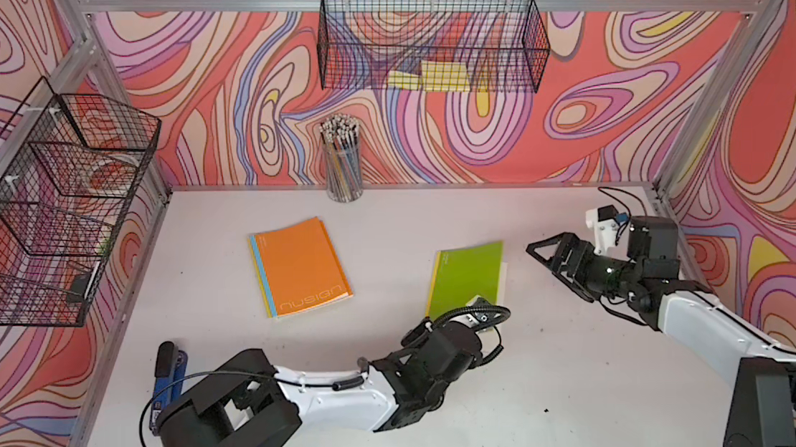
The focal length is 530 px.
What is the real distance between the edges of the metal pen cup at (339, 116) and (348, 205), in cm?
20.2
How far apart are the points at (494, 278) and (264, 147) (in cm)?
58.8
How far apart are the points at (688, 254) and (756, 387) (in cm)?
77.9
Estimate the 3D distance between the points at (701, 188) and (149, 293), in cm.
118.3
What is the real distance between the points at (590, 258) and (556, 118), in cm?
43.4
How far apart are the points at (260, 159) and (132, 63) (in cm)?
31.8
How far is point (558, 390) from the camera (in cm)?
91.7
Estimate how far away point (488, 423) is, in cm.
88.0
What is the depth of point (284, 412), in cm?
48.0
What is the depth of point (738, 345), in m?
0.53
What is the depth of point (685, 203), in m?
1.20
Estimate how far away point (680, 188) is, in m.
1.21
